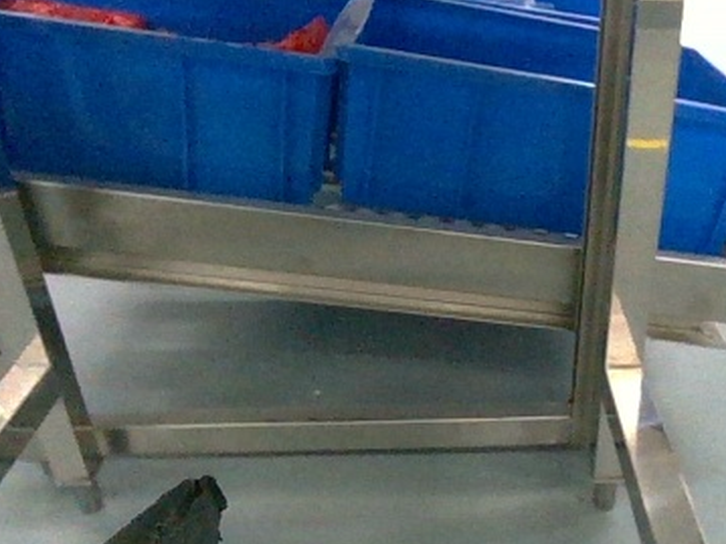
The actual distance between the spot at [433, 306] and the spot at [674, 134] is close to 12.5 inches.
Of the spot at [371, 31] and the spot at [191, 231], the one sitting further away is the spot at [371, 31].
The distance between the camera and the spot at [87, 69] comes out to 33.6 inches.
